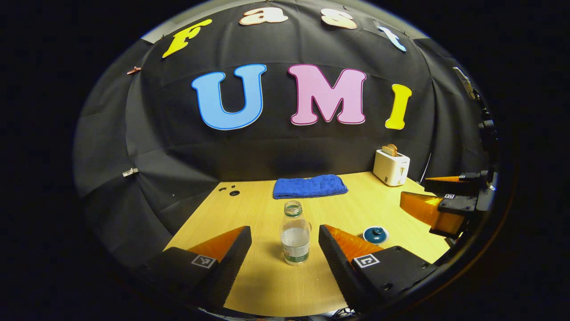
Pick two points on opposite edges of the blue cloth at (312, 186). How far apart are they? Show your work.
Real size ≈ 31.9 cm
Opposite edges: (273, 190), (343, 183)
Size in pixels = sqrt((343 - 273)^2 + (190 - 183)^2) = 70 px
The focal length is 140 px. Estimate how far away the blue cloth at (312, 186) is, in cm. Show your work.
Distance = focal length * real size / size in pixels = 140 * 31.9 / 70 = 63.8 cm
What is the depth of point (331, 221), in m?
0.422
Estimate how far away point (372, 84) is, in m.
0.477
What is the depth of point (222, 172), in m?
0.677
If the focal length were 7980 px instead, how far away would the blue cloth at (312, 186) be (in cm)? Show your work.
Distance = focal length * real size / size in pixels = 7980 * 31.9 / 70 = 3636.6 cm
